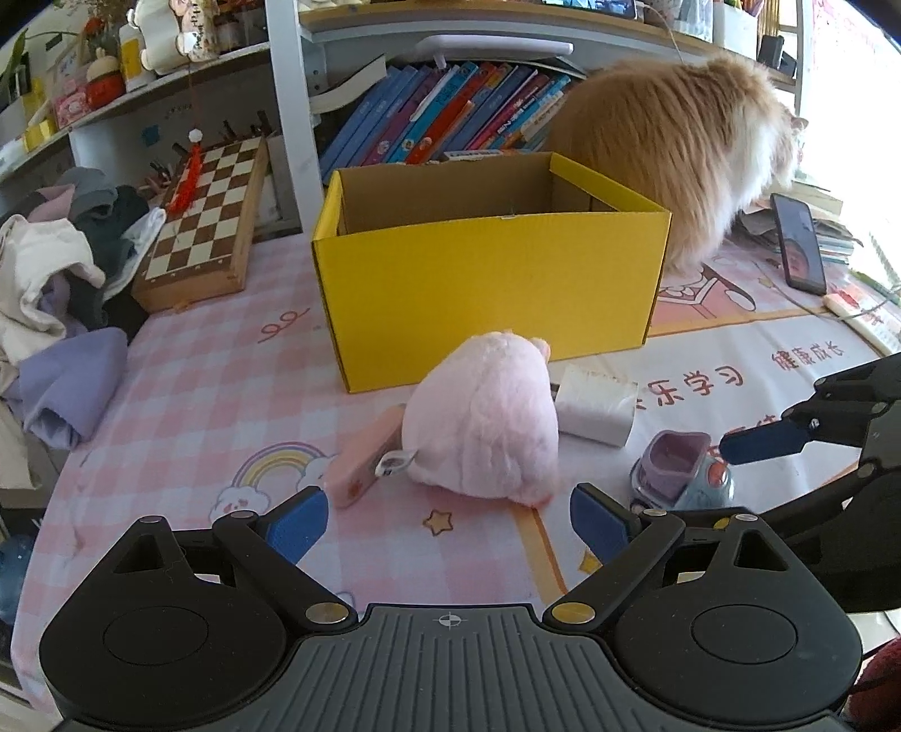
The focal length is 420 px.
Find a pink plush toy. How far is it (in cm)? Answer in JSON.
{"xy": [480, 420], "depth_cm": 18.0}
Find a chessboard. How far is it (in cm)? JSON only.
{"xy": [198, 255], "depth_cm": 39.7}
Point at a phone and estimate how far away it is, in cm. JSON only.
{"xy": [802, 263], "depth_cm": 40.7}
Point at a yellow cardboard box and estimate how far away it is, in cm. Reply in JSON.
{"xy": [429, 258], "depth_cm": 23.4}
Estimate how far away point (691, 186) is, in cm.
36.2
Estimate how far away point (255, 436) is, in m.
0.27
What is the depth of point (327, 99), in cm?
46.4
